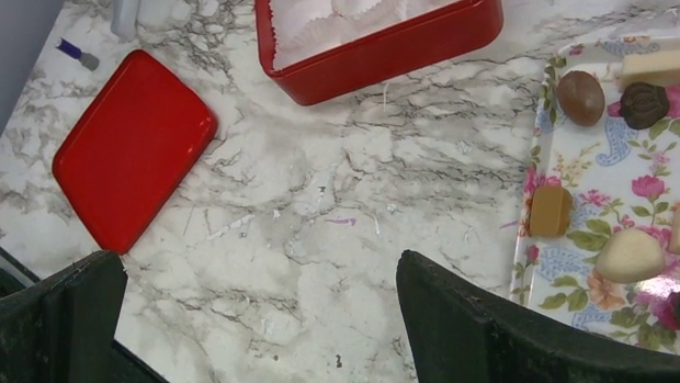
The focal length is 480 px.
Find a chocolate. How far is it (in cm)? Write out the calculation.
Pixel: (645, 101)
Edge pixels: (644, 82), (644, 128)
Size in the image = 128 - 82 = 46 px
Actual size: about 2.8 cm
Distance from the camera = focal length * actual size / size in the image = 480 * 2.8 / 46 = 29.2 cm
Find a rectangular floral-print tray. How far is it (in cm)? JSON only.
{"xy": [632, 172], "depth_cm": 29.0}
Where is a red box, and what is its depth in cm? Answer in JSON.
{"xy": [457, 27], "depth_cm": 33.9}
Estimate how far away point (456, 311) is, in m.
0.10
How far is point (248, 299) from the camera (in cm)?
40.6
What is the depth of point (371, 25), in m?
0.40
